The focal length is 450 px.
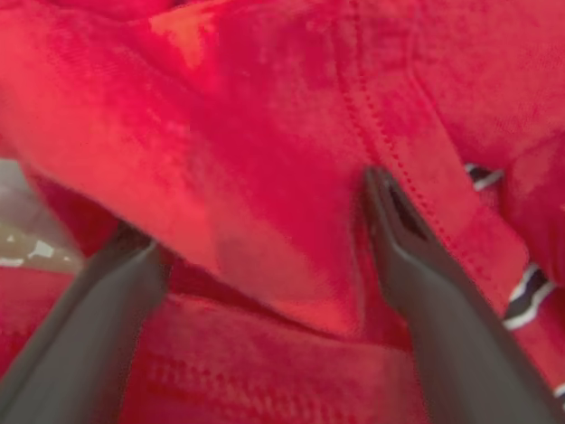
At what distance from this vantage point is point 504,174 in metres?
0.109

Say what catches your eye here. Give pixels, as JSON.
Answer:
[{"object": "clothing", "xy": [270, 70]}]

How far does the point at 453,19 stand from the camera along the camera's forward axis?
94mm

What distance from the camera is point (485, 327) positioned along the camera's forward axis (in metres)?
0.073

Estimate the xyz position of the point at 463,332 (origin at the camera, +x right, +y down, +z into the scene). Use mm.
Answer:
(29, 19, 73)

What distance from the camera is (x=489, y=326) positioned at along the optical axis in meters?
0.073

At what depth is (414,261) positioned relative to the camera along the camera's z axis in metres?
0.083

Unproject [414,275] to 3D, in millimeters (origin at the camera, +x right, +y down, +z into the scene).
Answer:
(24, 11, 82)

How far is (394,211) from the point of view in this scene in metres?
0.095

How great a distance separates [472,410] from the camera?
0.215 feet

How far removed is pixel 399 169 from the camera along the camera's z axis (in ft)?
0.335
